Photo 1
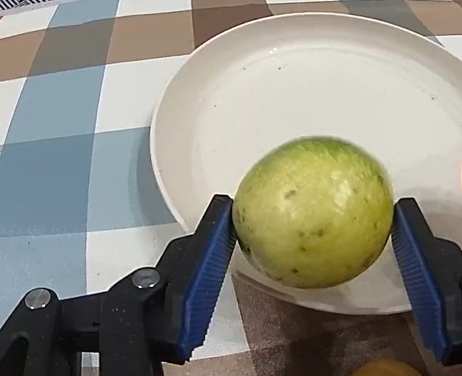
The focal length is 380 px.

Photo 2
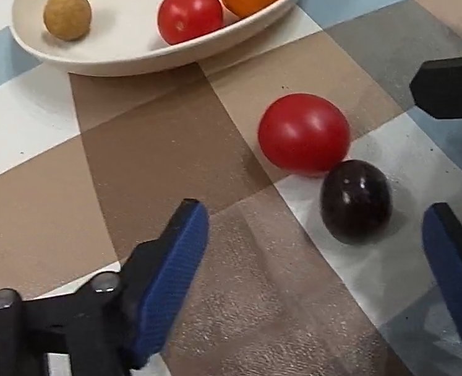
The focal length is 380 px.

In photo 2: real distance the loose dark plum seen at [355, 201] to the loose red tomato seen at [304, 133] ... 35 millimetres
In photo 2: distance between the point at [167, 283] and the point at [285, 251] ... 76 millimetres
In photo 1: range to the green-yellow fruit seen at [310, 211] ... 104 millimetres
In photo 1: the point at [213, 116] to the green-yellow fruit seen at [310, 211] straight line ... 162 millimetres
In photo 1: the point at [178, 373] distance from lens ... 169 millimetres
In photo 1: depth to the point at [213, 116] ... 252 millimetres
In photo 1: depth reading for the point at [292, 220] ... 105 millimetres
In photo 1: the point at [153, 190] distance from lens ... 232 millimetres
